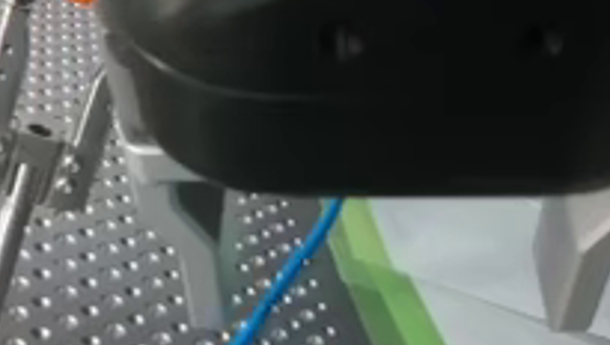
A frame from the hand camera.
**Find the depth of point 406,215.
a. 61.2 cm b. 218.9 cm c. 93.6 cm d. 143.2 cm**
a. 61.2 cm

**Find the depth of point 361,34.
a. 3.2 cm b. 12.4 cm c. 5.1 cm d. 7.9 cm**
d. 7.9 cm

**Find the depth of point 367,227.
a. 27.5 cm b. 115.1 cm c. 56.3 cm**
c. 56.3 cm

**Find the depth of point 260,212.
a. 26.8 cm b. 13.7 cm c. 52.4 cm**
c. 52.4 cm

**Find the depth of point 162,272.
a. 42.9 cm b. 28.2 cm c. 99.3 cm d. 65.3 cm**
a. 42.9 cm

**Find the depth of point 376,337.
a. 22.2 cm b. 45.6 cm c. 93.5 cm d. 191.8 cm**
b. 45.6 cm

